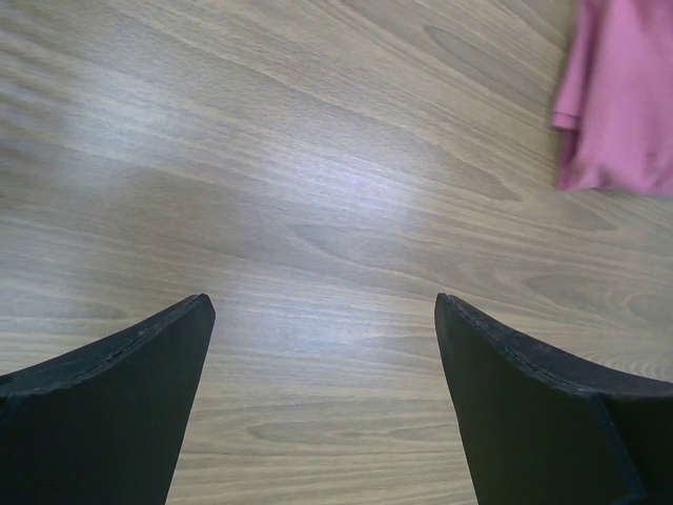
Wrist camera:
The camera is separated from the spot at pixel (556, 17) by 307 millimetres.
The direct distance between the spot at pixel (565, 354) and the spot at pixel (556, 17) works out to 318 millimetres.
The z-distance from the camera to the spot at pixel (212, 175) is 228 millimetres.
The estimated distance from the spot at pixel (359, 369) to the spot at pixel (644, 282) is 334 millimetres.
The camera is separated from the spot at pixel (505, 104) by 303 millimetres.
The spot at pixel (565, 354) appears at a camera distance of 91 millimetres.
